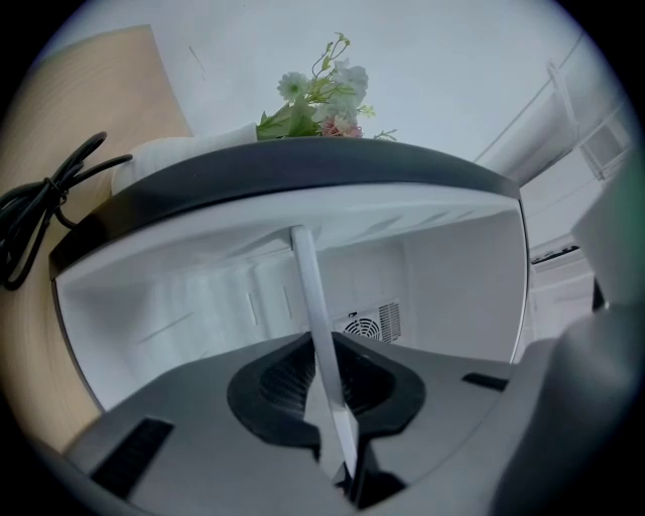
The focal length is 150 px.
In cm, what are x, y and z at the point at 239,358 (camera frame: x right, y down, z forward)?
(-4.2, 5.1, 6.4)

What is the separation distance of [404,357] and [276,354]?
0.07 m

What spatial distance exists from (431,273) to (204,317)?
15.53 inches

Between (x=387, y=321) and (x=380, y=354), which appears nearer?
(x=380, y=354)

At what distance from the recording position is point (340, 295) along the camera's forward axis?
248 mm

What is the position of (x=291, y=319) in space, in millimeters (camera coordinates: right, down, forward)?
(-47, 100, 232)

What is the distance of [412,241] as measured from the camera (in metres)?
0.27

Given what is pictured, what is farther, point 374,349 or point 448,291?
point 448,291

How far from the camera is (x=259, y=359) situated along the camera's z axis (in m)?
0.07

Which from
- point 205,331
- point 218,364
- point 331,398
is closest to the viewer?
point 218,364

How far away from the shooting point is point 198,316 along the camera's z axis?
18.8cm

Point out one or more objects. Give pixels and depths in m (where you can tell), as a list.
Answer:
- black cable (40, 213)
- shelf (314, 324): 0.080 m

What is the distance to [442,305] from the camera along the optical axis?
23.0cm

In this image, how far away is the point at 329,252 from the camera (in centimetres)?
24.5

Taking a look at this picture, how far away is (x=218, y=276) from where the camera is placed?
0.658ft

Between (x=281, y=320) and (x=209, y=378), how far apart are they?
0.19 meters

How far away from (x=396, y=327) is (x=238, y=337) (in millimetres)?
288

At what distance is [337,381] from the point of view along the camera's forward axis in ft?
0.27
